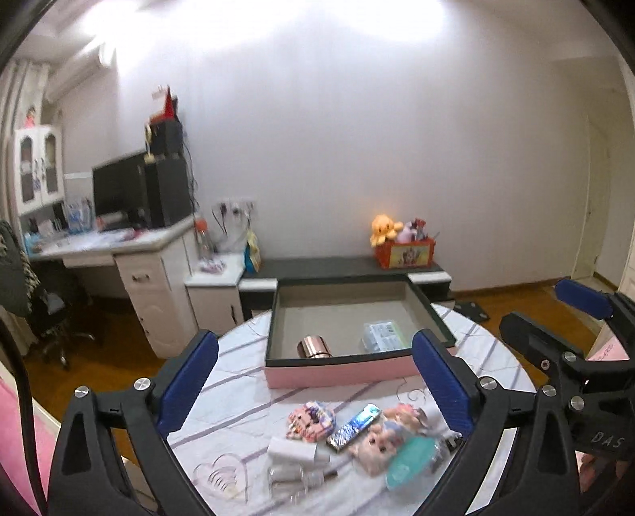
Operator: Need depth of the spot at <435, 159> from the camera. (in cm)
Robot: About 133.4 cm.
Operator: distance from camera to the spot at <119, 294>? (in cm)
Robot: Close to 159.5 cm.
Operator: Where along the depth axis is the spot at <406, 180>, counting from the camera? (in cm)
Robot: Somewhere near 137.7 cm.
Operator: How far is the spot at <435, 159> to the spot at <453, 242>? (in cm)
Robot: Looks like 58.7 cm.
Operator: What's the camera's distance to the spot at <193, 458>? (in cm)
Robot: 18.4 cm.
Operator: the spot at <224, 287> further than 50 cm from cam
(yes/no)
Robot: Yes.
